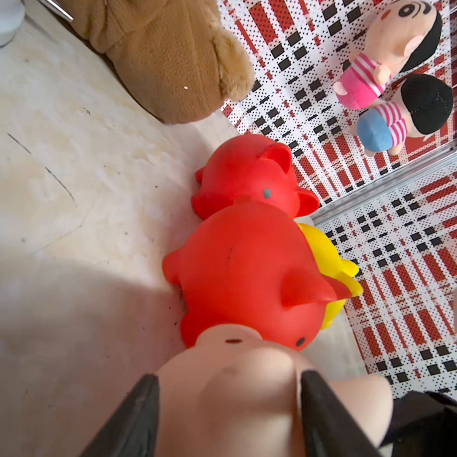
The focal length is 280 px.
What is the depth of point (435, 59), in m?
0.585
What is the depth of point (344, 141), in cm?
74.5
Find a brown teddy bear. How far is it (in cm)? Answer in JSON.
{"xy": [148, 20], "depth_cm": 22.8}
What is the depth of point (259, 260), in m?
0.181
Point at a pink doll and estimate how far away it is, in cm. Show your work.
Location: (401, 40)
Endpoints: (366, 30), (401, 71)
Size in the image = √((401 - 366)² + (71 - 30)²) = 54 px
True size ≈ 8.9 cm
Distance = focal length · true size / size in the image = 280 · 8.9 / 54 = 46.1 cm
